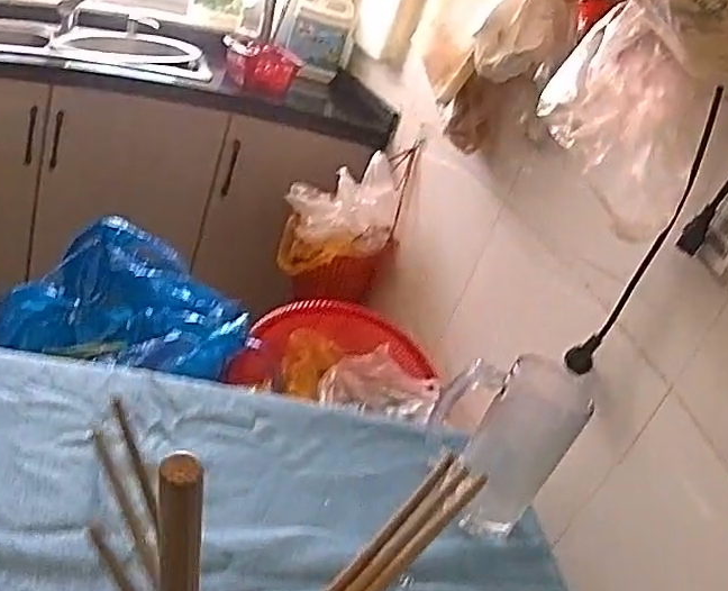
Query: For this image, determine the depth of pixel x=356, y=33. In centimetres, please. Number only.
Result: 169.1
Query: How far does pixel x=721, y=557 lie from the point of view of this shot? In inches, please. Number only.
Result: 22.3
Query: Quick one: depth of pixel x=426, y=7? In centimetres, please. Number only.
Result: 142.2
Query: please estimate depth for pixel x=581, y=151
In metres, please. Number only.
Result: 0.718
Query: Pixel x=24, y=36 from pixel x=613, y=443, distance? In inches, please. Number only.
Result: 57.1
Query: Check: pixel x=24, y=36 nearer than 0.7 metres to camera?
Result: no
